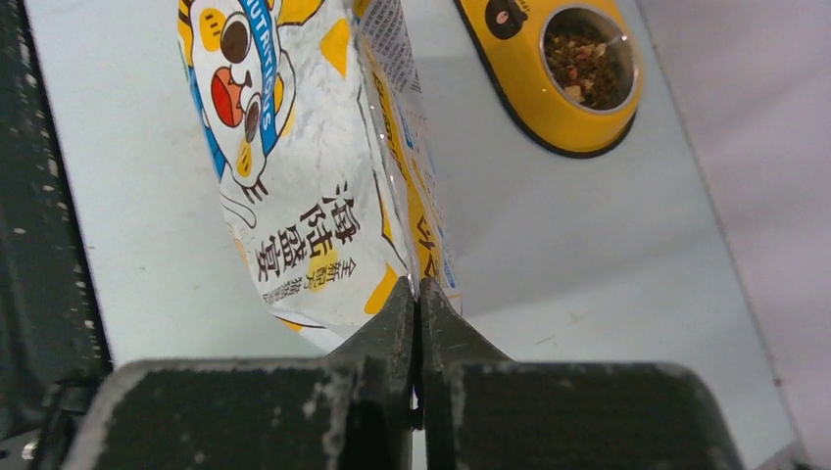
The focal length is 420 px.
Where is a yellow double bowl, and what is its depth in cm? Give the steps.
Location: (575, 129)
Edges: (491, 78), (642, 78)
Span in the image = 642 - 491 = 151 px
True span ≈ 18.8 cm
Distance from the camera = focal length × true span / span in the image = 420 × 18.8 / 151 = 52.3 cm
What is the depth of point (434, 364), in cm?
7.5
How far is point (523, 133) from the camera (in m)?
0.499
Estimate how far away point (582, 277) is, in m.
0.490
